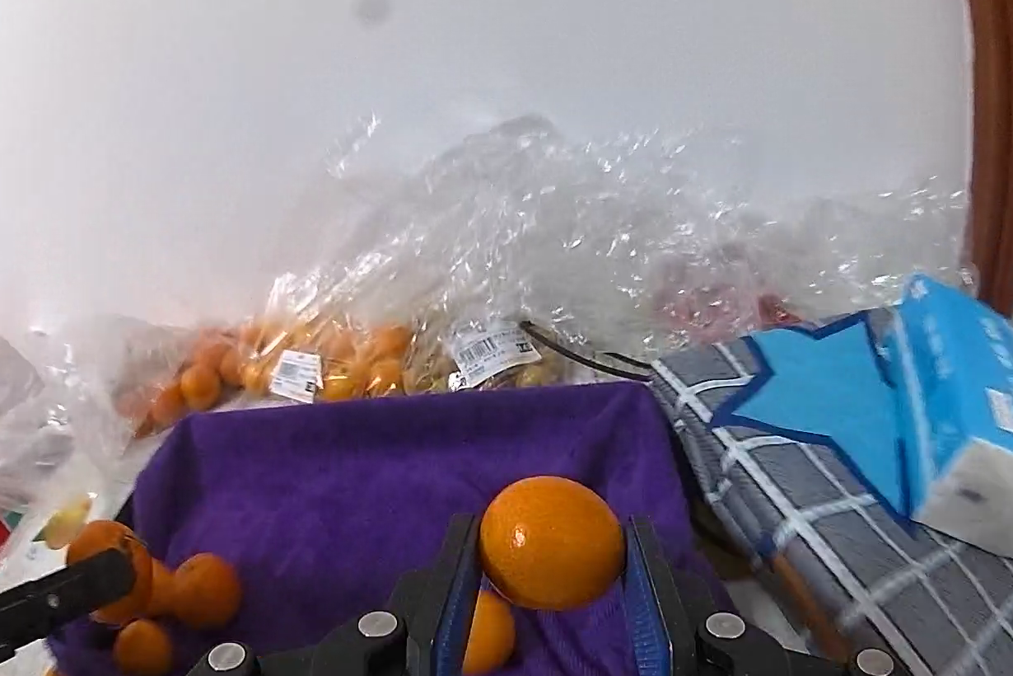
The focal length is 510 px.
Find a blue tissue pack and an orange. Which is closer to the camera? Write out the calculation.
Blue tissue pack: at (987, 447), depth ≈ 14.4 cm
Orange: at (548, 539), depth ≈ 10.1 cm
Comparison: 10.1 < 14.4
Answer: orange
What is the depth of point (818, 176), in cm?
36.7
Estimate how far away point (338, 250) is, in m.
0.39
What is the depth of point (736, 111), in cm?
34.5
